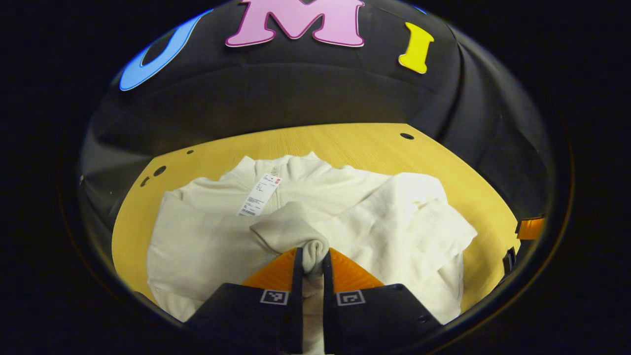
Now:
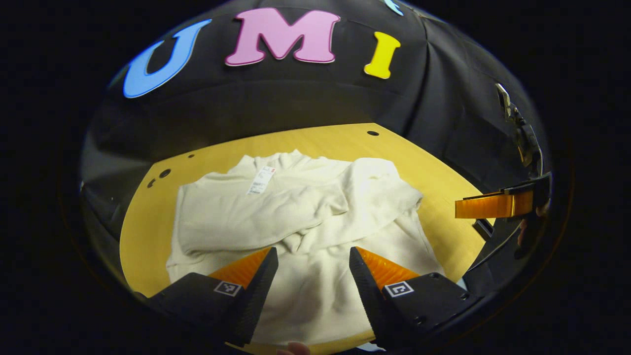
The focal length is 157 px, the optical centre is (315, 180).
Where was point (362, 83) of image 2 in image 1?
[395, 75]
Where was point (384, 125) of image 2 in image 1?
[417, 127]
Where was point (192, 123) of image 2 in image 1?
[190, 115]
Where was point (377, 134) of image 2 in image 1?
[412, 137]
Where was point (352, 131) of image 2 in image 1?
[382, 132]
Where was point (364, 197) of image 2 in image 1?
[405, 241]
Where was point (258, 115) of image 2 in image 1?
[268, 106]
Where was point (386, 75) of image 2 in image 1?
[423, 69]
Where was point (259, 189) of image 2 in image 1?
[255, 208]
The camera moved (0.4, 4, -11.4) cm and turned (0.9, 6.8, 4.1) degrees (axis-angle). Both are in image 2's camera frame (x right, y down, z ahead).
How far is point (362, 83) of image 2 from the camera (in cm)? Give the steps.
Match in image 1: (395, 75)
Lens distortion: too large to triangulate
Depth by eye ≈ 51.6 cm
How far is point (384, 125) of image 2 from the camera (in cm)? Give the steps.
Match in image 1: (417, 127)
Lens distortion: too large to triangulate
Depth by eye ≈ 77.0 cm
